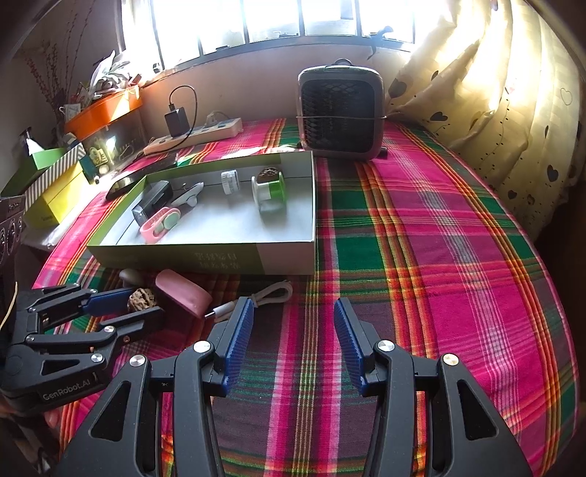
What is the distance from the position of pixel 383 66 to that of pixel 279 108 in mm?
289

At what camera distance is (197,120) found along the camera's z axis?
1.776ft

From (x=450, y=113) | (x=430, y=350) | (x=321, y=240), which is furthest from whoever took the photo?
(x=450, y=113)

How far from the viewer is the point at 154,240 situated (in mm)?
209

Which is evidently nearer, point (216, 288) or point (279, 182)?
point (216, 288)

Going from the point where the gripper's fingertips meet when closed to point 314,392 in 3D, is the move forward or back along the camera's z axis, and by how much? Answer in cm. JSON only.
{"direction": "back", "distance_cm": 1.9}

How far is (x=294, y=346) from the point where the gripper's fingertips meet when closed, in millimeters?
26

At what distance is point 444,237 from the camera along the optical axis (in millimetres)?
179

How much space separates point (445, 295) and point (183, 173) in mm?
320

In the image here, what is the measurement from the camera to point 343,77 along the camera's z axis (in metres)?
0.211

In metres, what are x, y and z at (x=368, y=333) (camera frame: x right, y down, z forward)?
(0.032, 0.036, 0.085)

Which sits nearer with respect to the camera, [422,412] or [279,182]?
[422,412]

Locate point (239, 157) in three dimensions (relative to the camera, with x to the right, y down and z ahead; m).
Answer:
(-0.062, -0.105, 0.250)

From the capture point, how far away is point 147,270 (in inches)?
7.38

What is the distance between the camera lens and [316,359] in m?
0.125

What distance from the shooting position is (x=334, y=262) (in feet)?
0.574

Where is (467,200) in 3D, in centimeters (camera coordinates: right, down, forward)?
(22.2, -5.8, 21.7)

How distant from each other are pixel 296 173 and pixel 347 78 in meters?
0.139

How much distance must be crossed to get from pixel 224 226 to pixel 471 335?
0.236 m

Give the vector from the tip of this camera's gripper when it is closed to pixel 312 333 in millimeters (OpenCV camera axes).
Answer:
(13, 19, 8)

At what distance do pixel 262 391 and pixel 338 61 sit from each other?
0.388 metres

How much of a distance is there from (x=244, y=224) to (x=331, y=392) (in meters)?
0.164

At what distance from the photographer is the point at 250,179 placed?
0.270 m

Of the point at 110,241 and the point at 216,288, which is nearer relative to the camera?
the point at 216,288

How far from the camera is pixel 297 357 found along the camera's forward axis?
0.127 metres

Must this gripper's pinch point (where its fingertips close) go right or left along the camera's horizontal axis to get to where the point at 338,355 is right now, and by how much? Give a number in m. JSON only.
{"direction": "right", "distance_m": 0.028}

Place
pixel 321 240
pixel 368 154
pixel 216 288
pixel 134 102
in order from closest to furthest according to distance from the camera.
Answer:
pixel 216 288 → pixel 321 240 → pixel 368 154 → pixel 134 102
